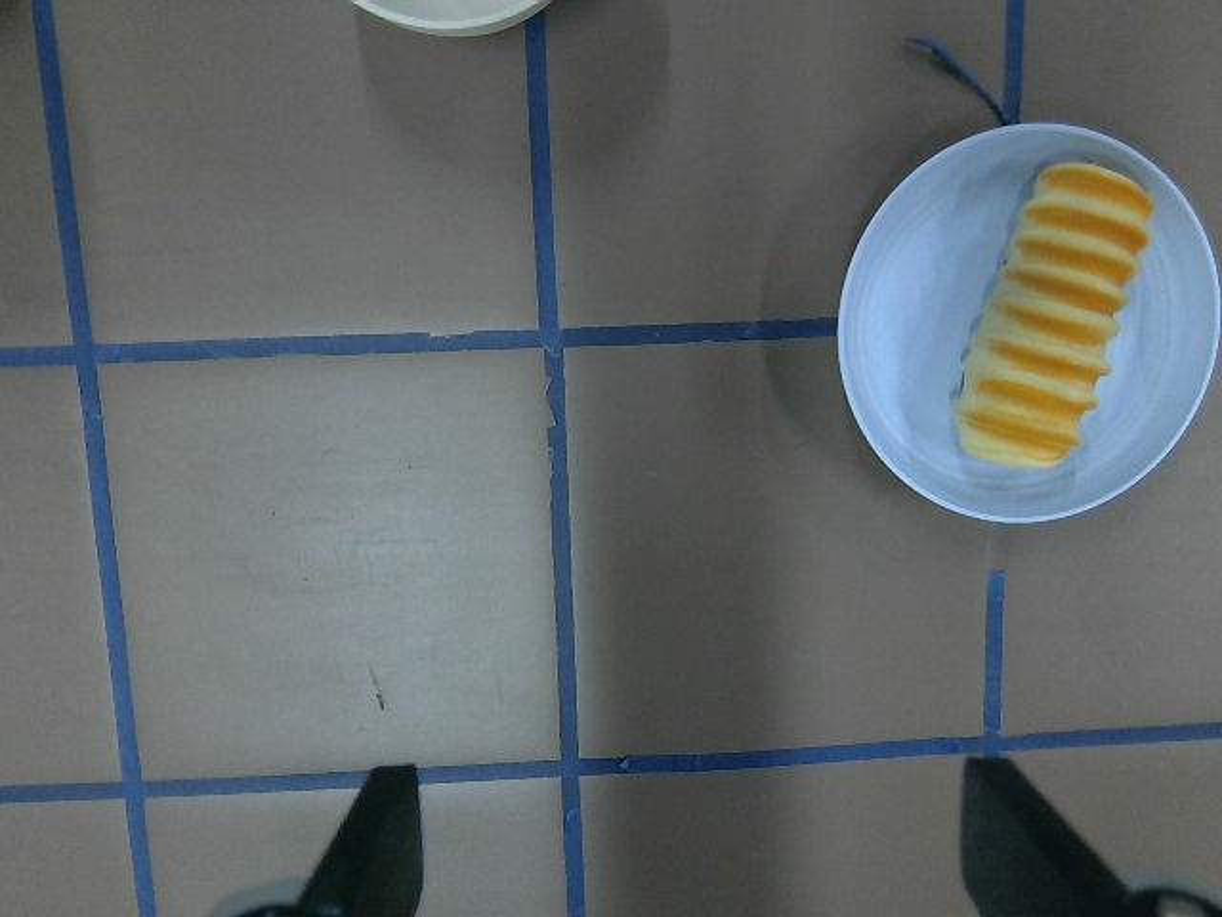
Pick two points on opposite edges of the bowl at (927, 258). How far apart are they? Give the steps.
Physical span ≈ 20.0 cm
Edges: (1029, 125), (1029, 522)
Span in pixels = 522 − 125 = 397 px
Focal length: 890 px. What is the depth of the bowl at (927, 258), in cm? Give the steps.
Distance from the camera = focal length × physical span / span in pixels = 890 × 20.0 / 397 = 44.8 cm
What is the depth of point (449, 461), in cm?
46.6
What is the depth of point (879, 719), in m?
0.500
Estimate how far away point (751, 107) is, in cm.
44.9
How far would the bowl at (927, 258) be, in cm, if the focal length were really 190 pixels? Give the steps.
Distance from the camera = focal length × physical span / span in pixels = 190 × 20.0 / 397 = 9.6 cm
